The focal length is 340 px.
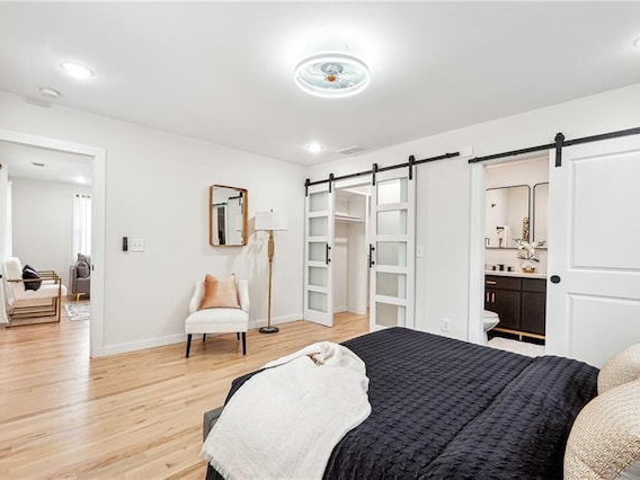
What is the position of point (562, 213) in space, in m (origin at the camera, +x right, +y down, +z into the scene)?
(2.07, -0.23, 2.90)

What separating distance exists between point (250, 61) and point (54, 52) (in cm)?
130

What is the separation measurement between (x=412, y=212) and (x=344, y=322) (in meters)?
2.17

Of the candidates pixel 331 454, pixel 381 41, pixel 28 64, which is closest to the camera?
pixel 331 454

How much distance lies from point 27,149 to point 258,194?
3.32 m

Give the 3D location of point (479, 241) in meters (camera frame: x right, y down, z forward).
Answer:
(1.61, 0.02, 3.43)

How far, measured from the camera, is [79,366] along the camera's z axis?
323 cm

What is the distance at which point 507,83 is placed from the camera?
262 cm

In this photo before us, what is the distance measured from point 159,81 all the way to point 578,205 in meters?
3.53

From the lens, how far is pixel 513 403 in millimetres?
1305

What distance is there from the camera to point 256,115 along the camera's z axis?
3.34 m

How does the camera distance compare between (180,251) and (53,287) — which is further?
(53,287)

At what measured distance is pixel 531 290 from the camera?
411 cm

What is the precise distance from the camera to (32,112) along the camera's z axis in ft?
10.1

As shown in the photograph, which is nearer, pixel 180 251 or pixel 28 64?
pixel 28 64

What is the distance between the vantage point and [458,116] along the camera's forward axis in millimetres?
3294

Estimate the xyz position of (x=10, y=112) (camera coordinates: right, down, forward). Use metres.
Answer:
(-2.67, -1.11, 2.97)

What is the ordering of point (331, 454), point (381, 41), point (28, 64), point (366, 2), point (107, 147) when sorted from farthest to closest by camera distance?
1. point (107, 147)
2. point (28, 64)
3. point (381, 41)
4. point (366, 2)
5. point (331, 454)

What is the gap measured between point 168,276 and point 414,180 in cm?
307

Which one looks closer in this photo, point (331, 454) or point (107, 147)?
point (331, 454)

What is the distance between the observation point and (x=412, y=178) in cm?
400

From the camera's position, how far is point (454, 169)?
366 cm

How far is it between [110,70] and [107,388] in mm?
2465
